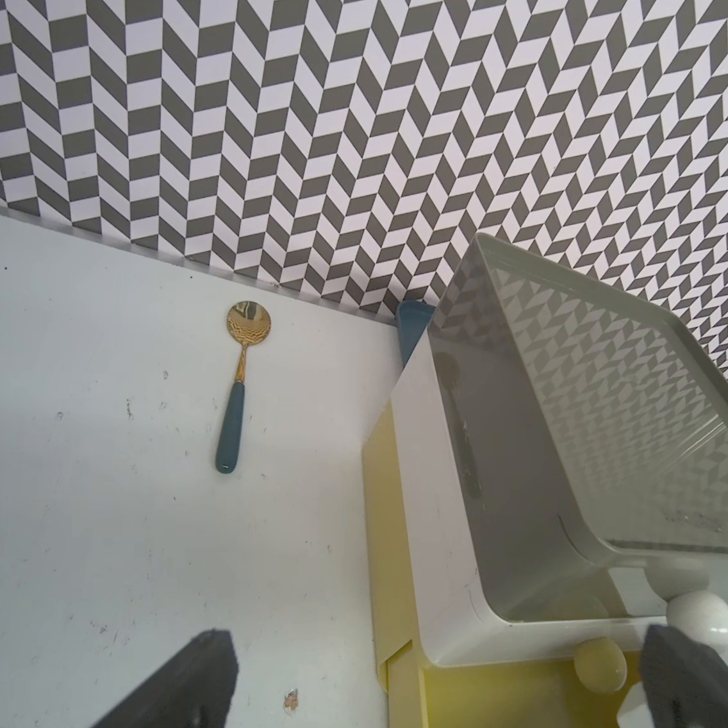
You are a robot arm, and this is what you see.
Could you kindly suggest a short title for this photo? Spoon beside a yellow and white container
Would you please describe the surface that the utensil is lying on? It is lying on a flat, whitish surface with small scuffs and marks.
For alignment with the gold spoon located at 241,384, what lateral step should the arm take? Left: 15.8cm.
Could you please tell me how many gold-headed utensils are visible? There is one gold-headed utensil visible.
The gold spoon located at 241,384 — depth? Approximately 38.7cm.
